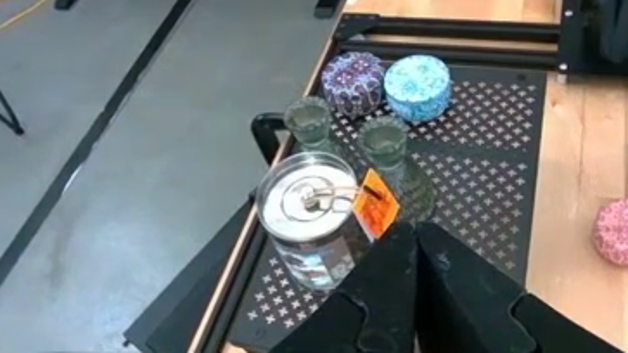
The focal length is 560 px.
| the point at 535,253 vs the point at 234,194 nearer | point at 535,253 |
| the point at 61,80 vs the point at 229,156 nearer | point at 229,156 |
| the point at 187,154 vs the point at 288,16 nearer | point at 187,154 |
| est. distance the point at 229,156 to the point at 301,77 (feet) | 1.4 |
